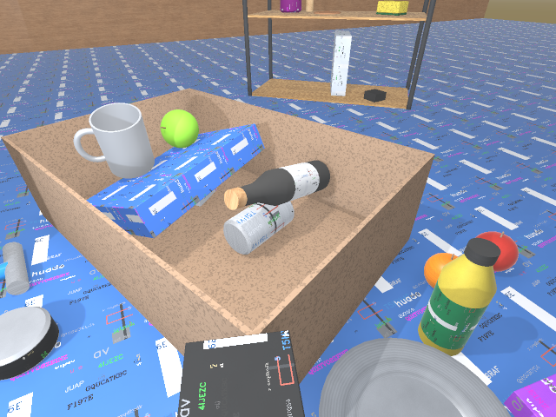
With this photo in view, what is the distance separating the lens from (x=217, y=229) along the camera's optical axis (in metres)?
0.602

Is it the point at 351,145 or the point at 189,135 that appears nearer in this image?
the point at 351,145

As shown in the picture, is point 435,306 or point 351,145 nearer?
point 435,306

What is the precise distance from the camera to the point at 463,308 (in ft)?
1.140

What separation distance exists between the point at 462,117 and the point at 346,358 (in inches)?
40.61

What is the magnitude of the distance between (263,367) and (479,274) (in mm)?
260

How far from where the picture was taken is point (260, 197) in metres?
0.479

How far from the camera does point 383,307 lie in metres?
0.459

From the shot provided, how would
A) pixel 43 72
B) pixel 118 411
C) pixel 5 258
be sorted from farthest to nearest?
pixel 43 72 → pixel 5 258 → pixel 118 411

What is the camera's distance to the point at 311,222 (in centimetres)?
61.7

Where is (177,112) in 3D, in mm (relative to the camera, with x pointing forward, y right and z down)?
(623, -197, -188)

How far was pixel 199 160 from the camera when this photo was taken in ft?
1.774

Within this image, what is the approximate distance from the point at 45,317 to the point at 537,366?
617 millimetres

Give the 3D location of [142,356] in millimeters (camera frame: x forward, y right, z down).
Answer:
(401, -170, 187)

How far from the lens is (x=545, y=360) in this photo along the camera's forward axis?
392 mm

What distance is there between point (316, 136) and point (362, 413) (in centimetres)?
44.3

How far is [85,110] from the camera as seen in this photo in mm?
1187
